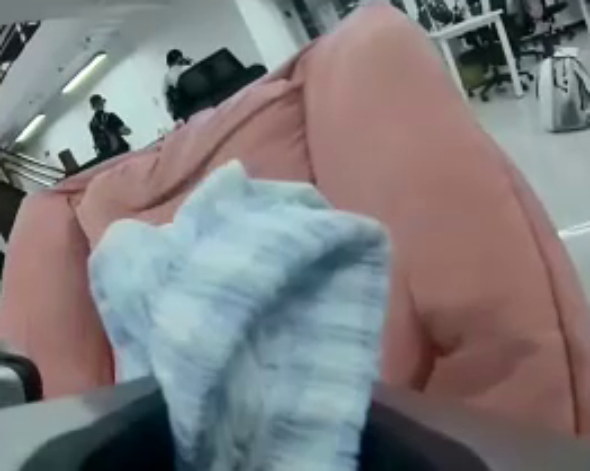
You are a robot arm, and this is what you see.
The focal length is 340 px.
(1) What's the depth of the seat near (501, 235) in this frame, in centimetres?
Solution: 17.3cm.
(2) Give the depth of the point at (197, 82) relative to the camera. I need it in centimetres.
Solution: 154.2cm.
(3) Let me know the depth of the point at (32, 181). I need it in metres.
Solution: 4.866m.
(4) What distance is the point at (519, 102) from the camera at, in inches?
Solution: 104.6in.
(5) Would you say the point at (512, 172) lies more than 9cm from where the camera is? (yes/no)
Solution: Yes.
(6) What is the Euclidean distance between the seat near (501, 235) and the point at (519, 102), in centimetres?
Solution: 335.3cm.
